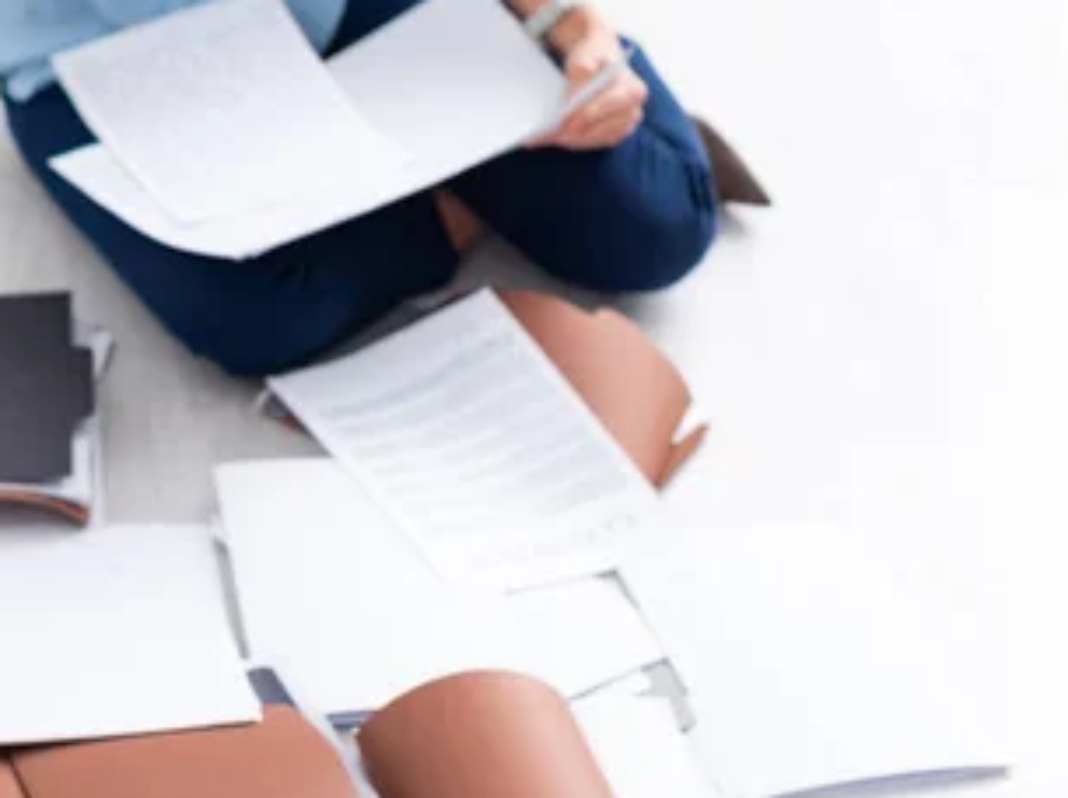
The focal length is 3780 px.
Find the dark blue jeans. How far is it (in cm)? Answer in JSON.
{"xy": [407, 243], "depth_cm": 291.8}
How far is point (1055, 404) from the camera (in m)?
2.86
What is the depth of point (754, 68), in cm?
327.1
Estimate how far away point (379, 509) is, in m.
2.72
